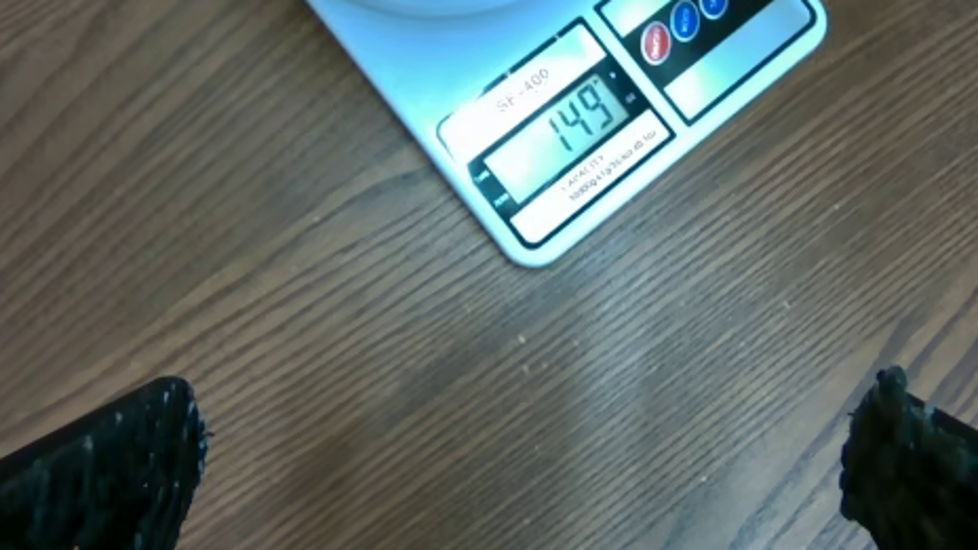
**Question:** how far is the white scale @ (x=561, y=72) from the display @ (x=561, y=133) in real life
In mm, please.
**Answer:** 22 millimeters

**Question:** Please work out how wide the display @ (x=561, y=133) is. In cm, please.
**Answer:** 2.2 centimeters

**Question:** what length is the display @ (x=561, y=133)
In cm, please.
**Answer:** 5.1 centimeters

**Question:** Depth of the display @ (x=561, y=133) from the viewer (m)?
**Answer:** 0.244 meters

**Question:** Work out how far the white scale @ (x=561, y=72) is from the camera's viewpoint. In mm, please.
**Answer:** 247 millimeters

